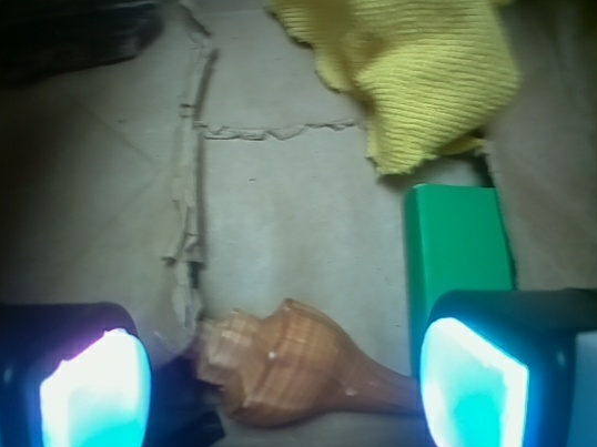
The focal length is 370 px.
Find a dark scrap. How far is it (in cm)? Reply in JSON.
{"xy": [50, 33], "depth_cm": 13.8}
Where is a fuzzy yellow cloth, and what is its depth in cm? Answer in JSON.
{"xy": [405, 38], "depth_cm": 12.1}
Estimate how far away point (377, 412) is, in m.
0.102
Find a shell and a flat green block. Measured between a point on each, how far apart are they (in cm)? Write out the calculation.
Shell: pixel (293, 365), depth ≈ 9.0 cm
Flat green block: pixel (458, 244), depth ≈ 11.4 cm
Gap across the image ≈ 6.1 cm
Depth gap = 11.4 - 9.0 = 2.4 cm
Total distance = sqrt(gap across the image^2 + depth gap^2) = sqrt(6.1^2 + 2.4^2) = 6.6 cm
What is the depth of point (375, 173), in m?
0.137
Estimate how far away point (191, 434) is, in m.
0.100
